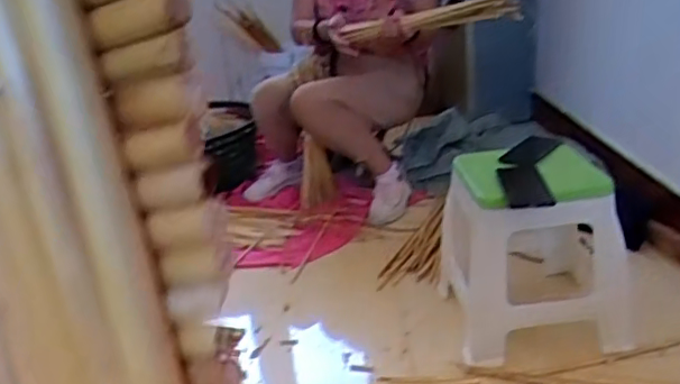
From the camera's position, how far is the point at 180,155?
0.384 feet

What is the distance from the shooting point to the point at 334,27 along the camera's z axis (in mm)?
1869

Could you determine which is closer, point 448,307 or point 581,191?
point 581,191

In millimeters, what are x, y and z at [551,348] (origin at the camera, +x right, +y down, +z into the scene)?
(404, 299, 1241)

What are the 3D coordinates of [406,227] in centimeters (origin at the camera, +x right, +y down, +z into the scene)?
(19.7, 10.4, 191.5)

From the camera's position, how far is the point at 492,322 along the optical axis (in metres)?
1.24

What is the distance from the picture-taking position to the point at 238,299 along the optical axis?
1543 millimetres

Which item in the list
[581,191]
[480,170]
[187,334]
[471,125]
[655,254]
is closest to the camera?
[187,334]

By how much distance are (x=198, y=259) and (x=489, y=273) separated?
115.8 centimetres

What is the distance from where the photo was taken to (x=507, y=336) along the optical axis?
124.8 centimetres

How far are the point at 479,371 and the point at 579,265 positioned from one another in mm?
512

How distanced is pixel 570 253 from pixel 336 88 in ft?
2.49

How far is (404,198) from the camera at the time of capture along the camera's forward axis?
6.554 feet

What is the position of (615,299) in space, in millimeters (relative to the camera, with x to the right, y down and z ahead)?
(554, 215, 1308)

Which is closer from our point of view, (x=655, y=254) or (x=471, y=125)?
(x=655, y=254)

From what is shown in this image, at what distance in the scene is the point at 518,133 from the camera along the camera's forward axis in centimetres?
277.3

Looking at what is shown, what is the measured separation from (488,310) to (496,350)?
0.08 m

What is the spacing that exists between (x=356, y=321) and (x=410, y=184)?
0.76m

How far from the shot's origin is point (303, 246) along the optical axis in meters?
1.84

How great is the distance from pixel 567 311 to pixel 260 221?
1.02m

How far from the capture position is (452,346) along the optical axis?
1383 mm

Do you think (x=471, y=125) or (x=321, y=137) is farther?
(x=471, y=125)

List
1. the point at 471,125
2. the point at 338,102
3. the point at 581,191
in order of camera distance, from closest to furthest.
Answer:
the point at 581,191 < the point at 338,102 < the point at 471,125
